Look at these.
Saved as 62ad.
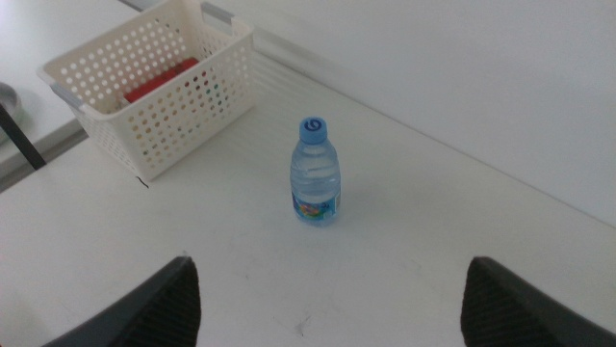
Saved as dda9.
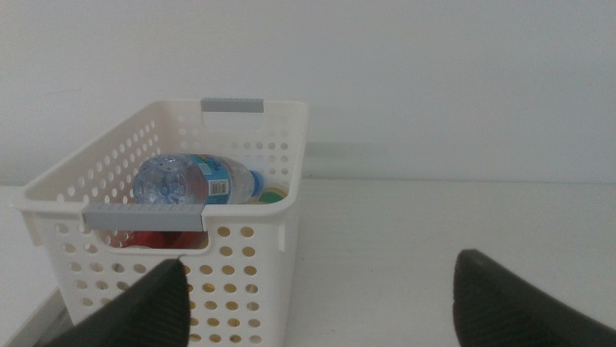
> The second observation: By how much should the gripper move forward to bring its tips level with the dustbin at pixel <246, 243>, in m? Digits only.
0.134
